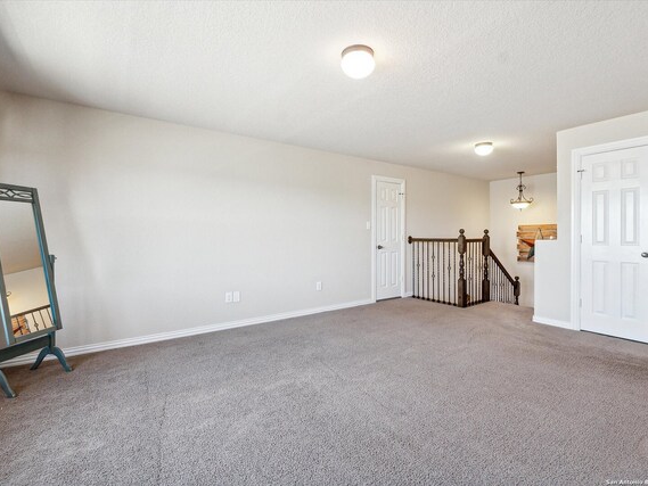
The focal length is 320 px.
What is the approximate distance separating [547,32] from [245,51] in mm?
1899

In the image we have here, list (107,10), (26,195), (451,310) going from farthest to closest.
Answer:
(451,310) → (26,195) → (107,10)

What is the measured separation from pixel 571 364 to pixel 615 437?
106cm

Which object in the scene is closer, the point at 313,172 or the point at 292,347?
the point at 292,347

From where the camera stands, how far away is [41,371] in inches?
108

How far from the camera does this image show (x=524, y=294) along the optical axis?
6494mm

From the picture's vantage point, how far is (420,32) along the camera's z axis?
1921 mm

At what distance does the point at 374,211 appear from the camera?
511cm

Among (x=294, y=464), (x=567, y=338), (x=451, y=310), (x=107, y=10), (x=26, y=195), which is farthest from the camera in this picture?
(x=451, y=310)

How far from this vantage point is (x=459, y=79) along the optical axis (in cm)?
247

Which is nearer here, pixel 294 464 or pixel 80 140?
pixel 294 464

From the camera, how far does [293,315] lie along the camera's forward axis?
4331 mm

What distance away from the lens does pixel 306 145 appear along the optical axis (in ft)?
14.2

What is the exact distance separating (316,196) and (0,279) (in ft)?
10.5

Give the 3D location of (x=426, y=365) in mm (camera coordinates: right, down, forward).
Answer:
(858, 1022, 2624)

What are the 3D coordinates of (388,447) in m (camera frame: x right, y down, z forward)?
(0.34, 1.05, 1.63)

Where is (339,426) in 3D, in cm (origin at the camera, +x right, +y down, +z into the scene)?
(10, 105, 183)

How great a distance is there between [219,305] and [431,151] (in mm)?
3574

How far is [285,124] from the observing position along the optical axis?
3555 millimetres

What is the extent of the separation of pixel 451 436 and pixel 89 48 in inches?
127

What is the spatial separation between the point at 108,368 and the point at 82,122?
2.25 metres

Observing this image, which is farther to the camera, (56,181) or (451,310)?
(451,310)

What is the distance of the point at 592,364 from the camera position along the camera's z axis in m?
2.57
